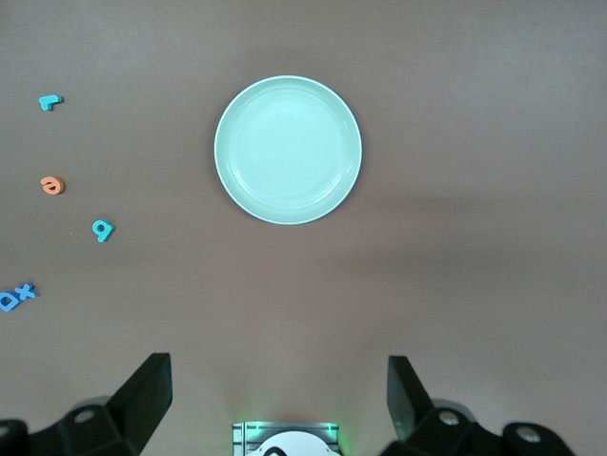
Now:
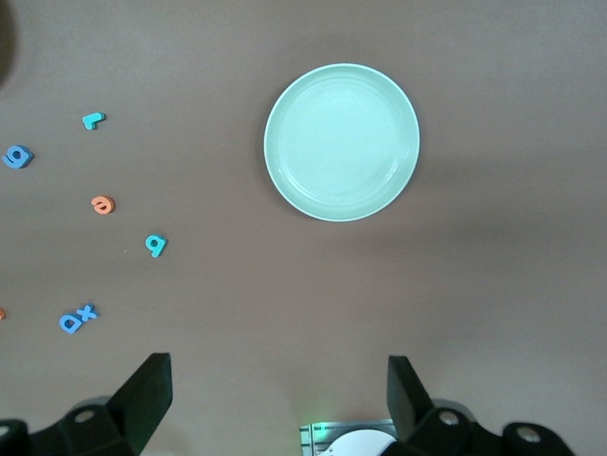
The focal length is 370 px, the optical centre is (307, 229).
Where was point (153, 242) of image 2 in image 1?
[100, 227]
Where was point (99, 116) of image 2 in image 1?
[56, 99]
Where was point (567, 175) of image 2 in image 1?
[497, 202]
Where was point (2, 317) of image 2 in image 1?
out of view
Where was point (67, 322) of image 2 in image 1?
[3, 300]
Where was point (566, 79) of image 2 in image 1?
[499, 114]
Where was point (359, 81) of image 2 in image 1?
[309, 94]
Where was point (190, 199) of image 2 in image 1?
[140, 189]
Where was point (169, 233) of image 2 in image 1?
[117, 219]
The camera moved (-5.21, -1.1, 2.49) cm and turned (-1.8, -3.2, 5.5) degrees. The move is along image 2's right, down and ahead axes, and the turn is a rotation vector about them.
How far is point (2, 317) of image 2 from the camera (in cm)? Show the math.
Same point in image 1: out of view, so can't triangulate
Estimated depth ≈ 57.4 cm
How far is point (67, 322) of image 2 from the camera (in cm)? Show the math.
Same point in image 1: (3, 300)
Lens distortion: small
Corrected for the turn = (3, 300) rotated by (1.8, 3.2, -5.5) degrees = (45, 312)
Shift in x = 45 - 67 = -22 px
Pixels from centre = 45 - 307 = -262 px
Depth = (focal length · move right - pixels from centre · move ahead) / shift = (370 · (-5.21) - (-262) · 2.49) / (-22) = (-1927.7 - (-652.38)) / (-22) = -1275.32 / (-22) = 58.0 cm
